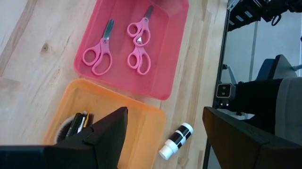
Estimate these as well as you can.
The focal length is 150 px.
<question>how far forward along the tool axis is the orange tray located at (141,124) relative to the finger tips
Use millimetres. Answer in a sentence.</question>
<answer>Moving straight along its axis, the tool tip reaches the level of the orange tray located at (141,124) after 199 millimetres.</answer>
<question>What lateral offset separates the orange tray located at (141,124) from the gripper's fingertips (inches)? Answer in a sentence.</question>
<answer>The side offset from the fingertips to the orange tray located at (141,124) works out to 1.4 inches to the left.</answer>
